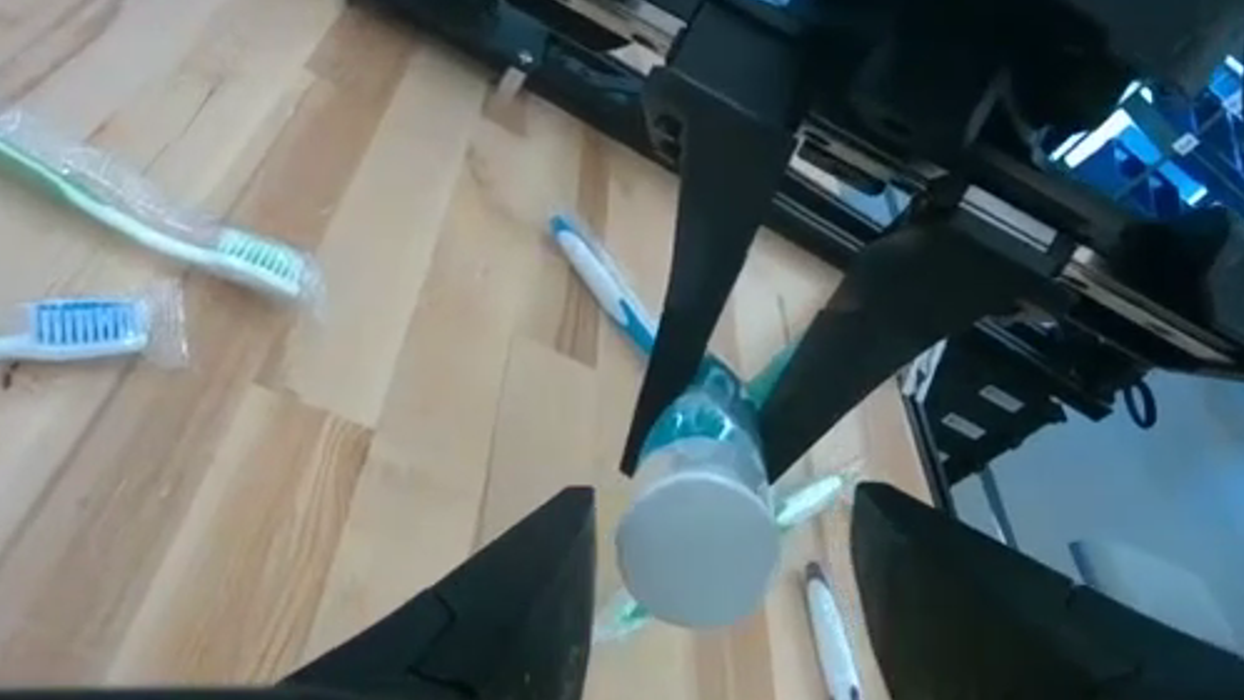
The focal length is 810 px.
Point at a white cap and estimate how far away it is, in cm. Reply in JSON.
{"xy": [695, 533], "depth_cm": 11.1}
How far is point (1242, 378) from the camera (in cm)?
15.3
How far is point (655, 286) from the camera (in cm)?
45.3
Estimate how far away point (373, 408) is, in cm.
29.5
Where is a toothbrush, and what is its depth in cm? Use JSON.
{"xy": [246, 258], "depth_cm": 28.7}
